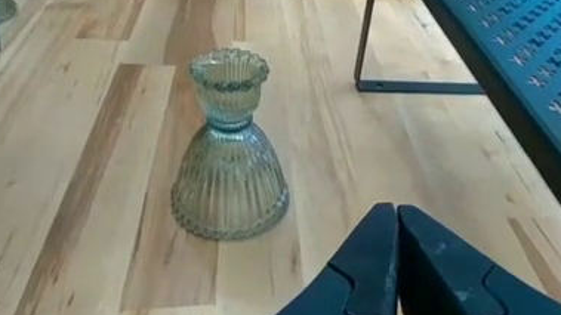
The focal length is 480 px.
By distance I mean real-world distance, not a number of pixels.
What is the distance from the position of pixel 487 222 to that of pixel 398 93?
0.491 ft

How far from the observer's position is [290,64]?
1.415 ft

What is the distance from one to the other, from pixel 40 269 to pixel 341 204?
162mm

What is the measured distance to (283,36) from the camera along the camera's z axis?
472 mm

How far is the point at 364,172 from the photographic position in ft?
1.06

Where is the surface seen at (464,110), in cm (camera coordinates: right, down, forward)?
(15.5, -4.0, 38.8)

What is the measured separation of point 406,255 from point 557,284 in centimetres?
22.5

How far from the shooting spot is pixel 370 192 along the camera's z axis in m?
0.31

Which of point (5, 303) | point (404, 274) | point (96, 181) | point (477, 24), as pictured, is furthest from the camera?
point (96, 181)

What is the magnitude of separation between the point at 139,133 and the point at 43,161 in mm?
58

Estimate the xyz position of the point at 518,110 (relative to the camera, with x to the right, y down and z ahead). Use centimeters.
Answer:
(7.8, -1.5, 14.8)

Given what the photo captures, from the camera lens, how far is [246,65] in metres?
0.25

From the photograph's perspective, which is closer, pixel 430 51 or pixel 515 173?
pixel 515 173

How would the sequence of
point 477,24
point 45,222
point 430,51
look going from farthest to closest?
point 430,51 > point 45,222 > point 477,24

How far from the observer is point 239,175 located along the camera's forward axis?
26.9 centimetres

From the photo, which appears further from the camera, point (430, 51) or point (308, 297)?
point (430, 51)

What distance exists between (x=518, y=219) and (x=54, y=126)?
313mm

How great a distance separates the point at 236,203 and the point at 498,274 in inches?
8.34

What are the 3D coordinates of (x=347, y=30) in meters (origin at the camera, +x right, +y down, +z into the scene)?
(0.070, -0.131, 0.490)

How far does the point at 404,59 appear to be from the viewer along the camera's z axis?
44.8 cm

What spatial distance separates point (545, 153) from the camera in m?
0.13

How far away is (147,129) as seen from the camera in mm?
351

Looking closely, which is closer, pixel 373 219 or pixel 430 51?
pixel 373 219
